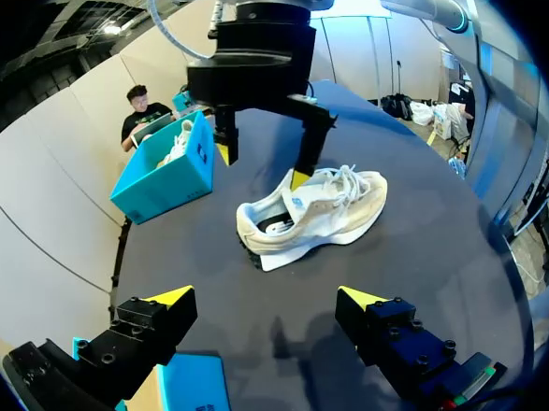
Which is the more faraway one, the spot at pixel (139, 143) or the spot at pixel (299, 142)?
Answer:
the spot at pixel (139, 143)
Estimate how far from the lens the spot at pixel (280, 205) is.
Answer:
about 34.4 cm
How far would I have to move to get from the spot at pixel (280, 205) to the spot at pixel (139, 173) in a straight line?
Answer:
about 60.4 cm
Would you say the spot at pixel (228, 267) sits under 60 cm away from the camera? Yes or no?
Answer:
yes
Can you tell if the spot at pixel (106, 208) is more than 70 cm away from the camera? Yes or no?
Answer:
yes
